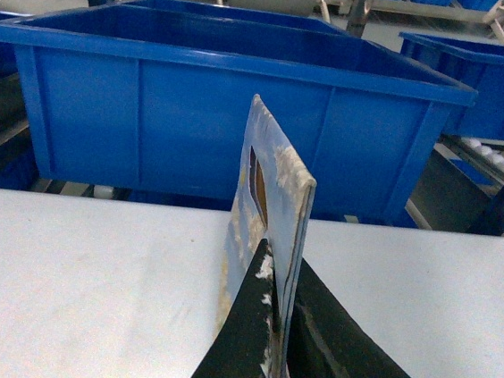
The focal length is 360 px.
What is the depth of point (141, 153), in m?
0.393
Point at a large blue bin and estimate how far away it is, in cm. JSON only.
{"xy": [138, 92], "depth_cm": 35.6}
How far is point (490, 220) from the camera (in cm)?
38.0
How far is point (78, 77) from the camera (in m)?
0.351
